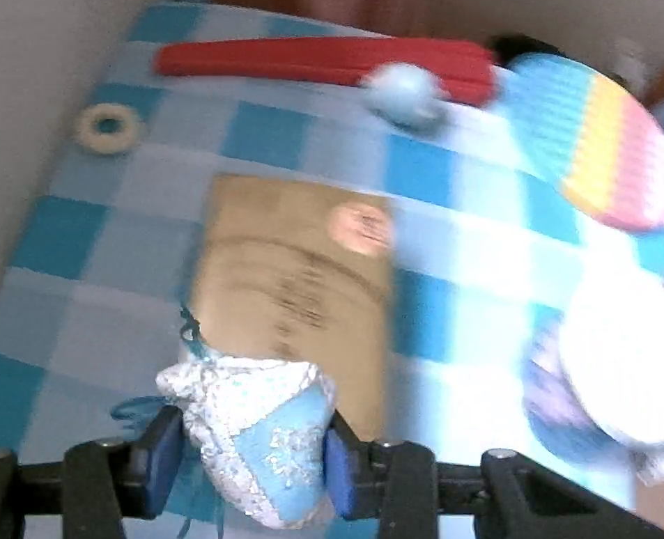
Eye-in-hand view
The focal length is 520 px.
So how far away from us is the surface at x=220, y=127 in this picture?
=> 346 millimetres
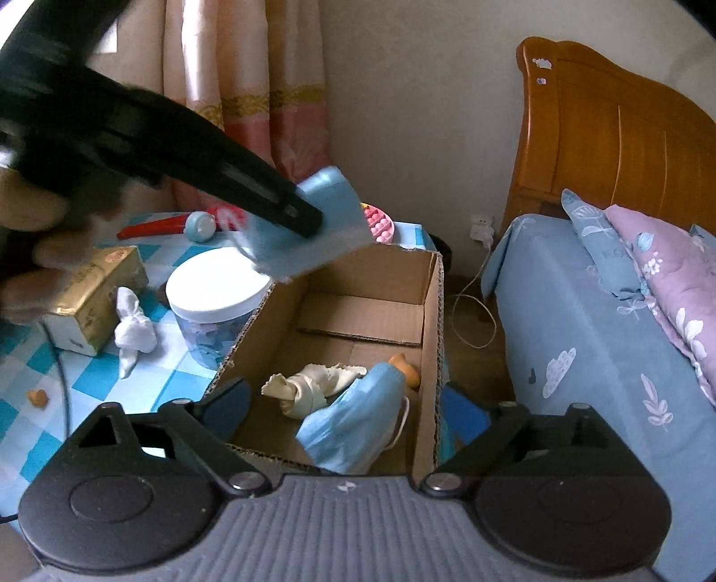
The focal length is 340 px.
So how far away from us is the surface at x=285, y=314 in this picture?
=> 289 millimetres
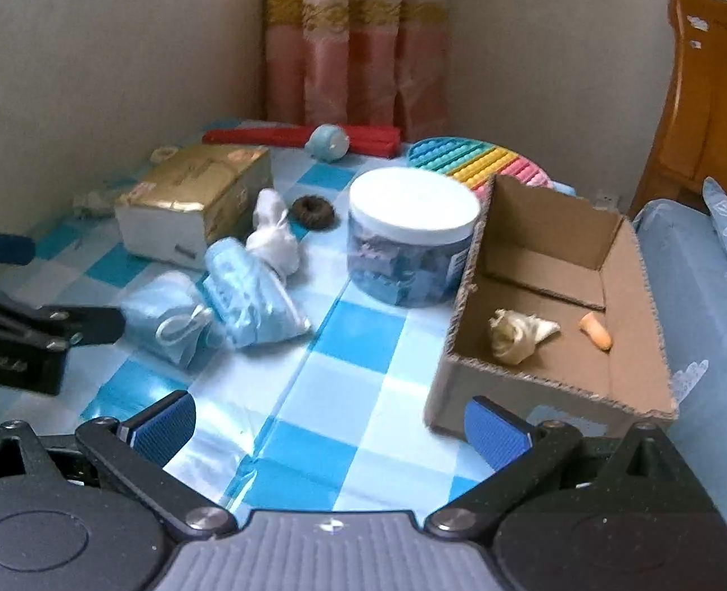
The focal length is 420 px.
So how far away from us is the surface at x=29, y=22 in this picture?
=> 232 millimetres
